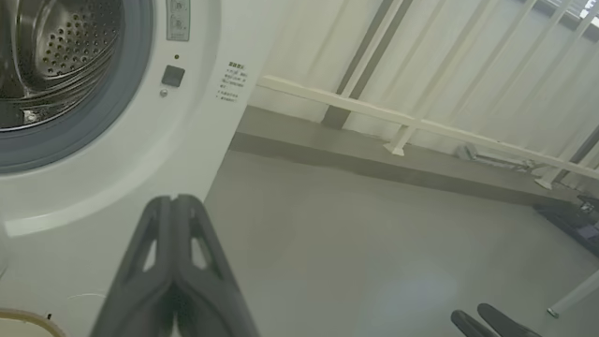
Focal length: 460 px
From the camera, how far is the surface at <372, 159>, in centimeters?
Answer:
184.2 cm
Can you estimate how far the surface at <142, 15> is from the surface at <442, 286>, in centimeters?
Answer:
119.0 cm
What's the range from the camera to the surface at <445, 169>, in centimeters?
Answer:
214.1 cm
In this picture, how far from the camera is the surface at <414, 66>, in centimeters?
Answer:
192.2 cm
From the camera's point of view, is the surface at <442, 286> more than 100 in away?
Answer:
no
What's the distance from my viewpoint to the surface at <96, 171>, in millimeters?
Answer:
491 mm
